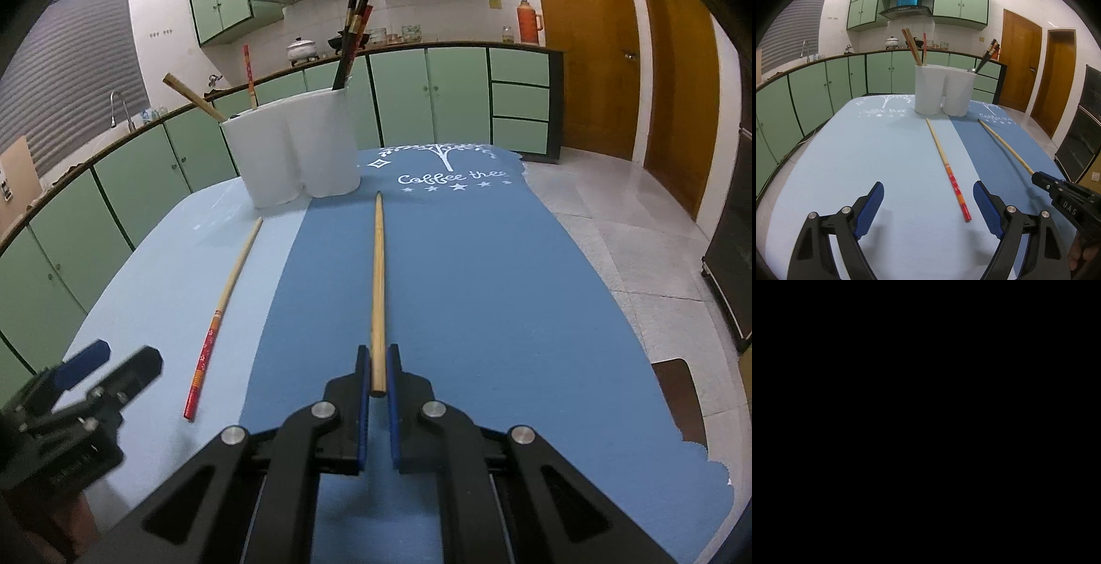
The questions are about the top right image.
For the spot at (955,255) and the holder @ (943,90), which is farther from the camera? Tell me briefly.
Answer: I think the holder @ (943,90).
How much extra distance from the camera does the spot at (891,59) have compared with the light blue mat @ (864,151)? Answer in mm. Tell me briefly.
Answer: It's 1388 mm deeper.
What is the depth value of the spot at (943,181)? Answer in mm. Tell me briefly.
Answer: 173 mm.
